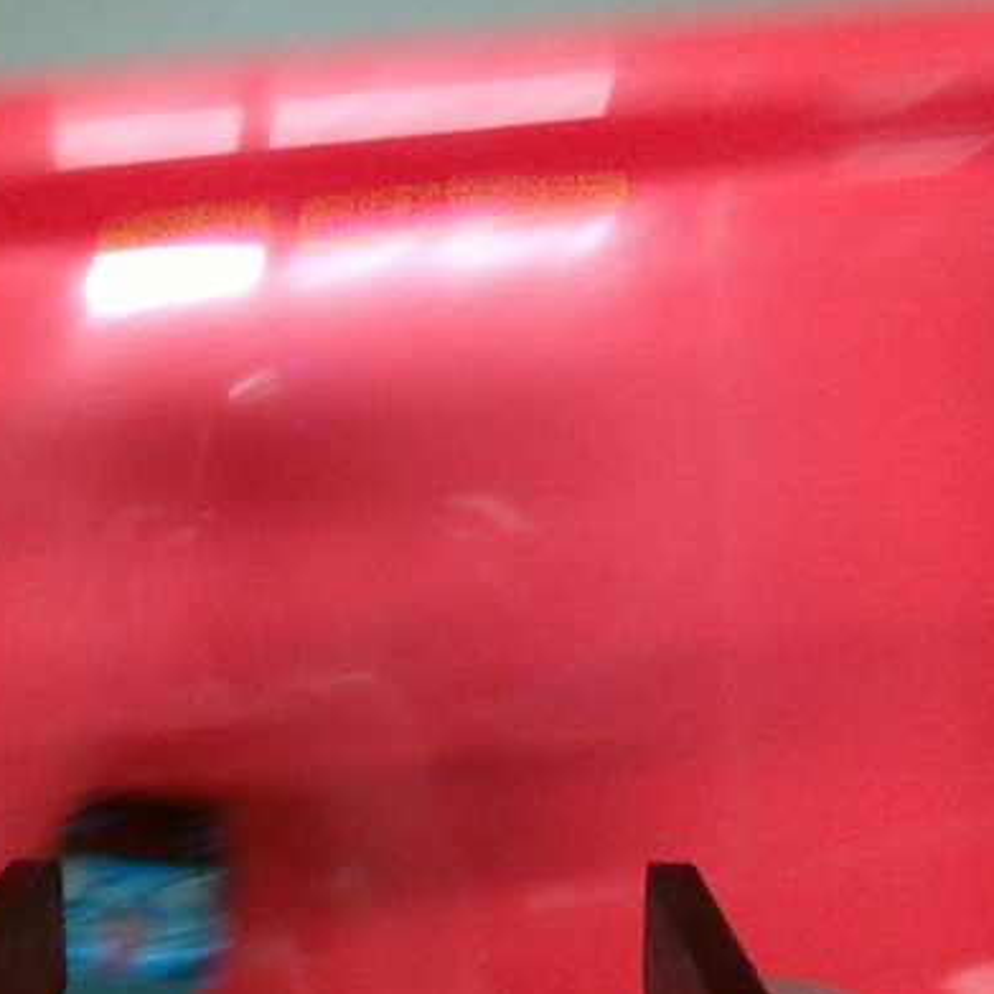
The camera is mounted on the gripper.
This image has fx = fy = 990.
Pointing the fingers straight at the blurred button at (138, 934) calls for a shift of 4.5 centimetres left and 2.4 centimetres down.
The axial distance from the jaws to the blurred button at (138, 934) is 2.8 centimetres.
